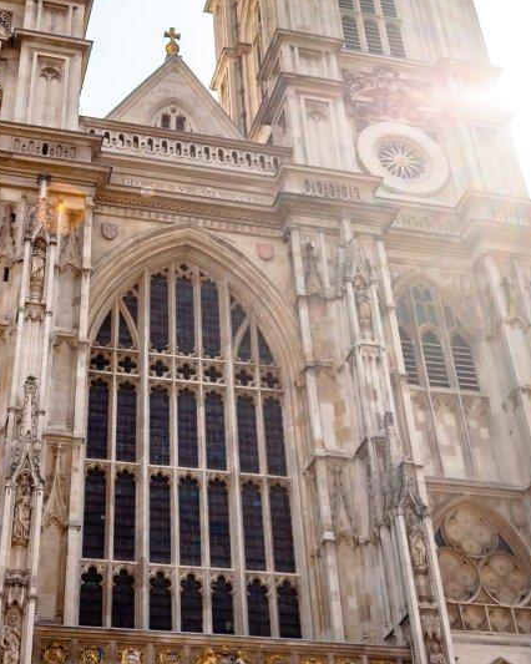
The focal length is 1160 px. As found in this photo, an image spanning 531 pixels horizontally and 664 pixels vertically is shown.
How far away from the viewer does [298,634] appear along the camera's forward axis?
21903 millimetres

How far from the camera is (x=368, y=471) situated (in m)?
22.6

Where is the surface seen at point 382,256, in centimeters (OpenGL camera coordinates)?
(266, 175, -2683)

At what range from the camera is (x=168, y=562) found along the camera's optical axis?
2185 centimetres

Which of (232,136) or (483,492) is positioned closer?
(483,492)

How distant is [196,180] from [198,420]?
6.33 m

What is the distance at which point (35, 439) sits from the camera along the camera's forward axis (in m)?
19.7

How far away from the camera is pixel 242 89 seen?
35873 millimetres

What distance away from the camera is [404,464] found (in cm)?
2151

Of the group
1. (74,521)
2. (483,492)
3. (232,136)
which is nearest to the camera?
(74,521)

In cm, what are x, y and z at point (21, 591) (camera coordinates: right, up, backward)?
(-375, -399, -1795)

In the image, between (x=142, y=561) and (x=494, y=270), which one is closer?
(x=142, y=561)

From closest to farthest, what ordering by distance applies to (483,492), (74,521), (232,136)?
(74,521), (483,492), (232,136)

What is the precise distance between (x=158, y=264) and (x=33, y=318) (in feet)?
15.4

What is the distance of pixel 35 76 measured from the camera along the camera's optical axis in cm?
2725

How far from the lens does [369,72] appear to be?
31.8 metres

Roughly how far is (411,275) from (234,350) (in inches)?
210

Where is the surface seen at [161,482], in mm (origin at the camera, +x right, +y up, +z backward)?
(-2039, -2944, -22866)

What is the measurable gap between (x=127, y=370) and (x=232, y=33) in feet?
59.1

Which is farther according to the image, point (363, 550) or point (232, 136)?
point (232, 136)

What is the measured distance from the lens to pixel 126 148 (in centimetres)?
2754

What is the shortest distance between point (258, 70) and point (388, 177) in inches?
244

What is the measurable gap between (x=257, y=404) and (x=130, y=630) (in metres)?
7.21
